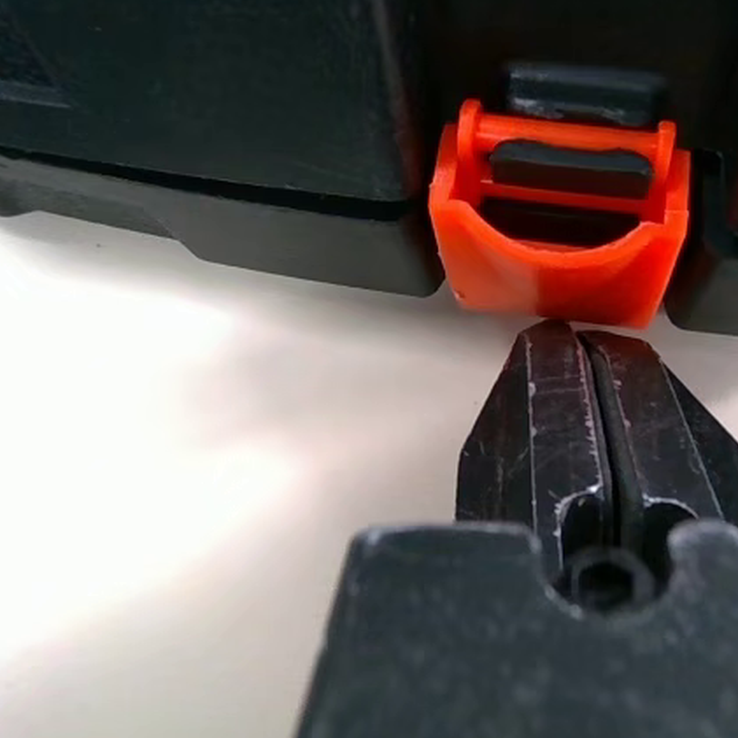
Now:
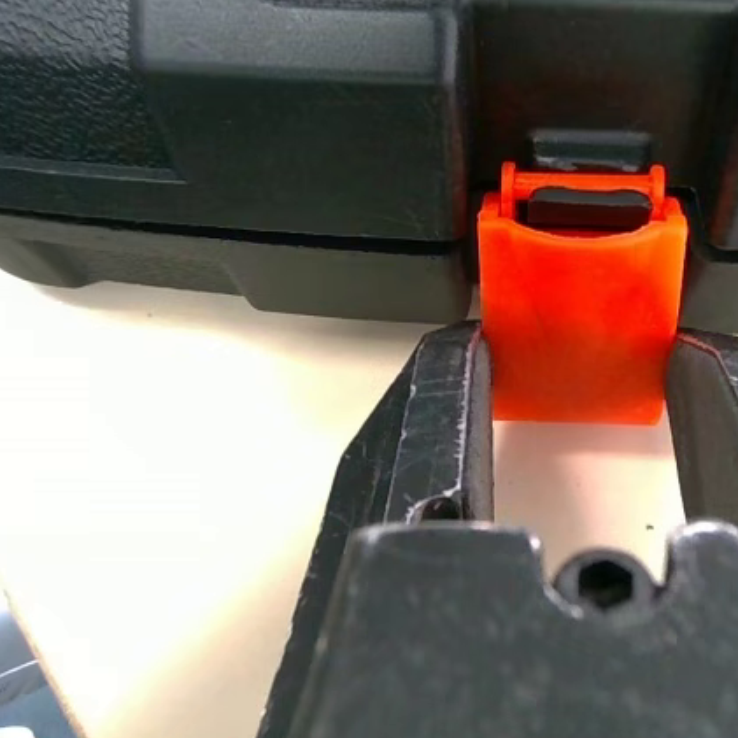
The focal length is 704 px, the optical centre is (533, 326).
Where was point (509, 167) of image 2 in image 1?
[470, 108]
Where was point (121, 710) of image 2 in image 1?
[6, 707]
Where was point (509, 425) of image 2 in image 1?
hidden
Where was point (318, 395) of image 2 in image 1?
[270, 362]
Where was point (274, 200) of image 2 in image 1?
[175, 136]
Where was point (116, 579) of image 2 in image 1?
[23, 553]
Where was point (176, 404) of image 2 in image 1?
[114, 357]
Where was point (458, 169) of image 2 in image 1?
[396, 111]
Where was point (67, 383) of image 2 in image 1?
[1, 323]
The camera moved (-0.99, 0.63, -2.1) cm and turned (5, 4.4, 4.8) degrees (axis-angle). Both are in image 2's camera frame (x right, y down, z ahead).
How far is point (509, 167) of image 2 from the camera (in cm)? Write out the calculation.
In image 1: (470, 108)
Lens distortion: small
Corrected for the turn = (470, 108) rotated by (-5, -4.4, -4.8) degrees = (402, 180)
Disparity in x = 402 − 509 = -107 px
Pixels from centre = 402 − 533 = -131 px
Depth = (focal length × move right − pixels from centre × move ahead) ÷ disparity = (704 × (-0.99) − (-131) × (-2.1)) ÷ (-107) = (-696.96 − 275.1) ÷ (-107) = -972.06 ÷ (-107) = 9.1 cm
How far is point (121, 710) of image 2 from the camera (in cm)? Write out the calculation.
In image 1: (6, 707)
Lens distortion: too large to triangulate
Depth ≈ 9.9 cm
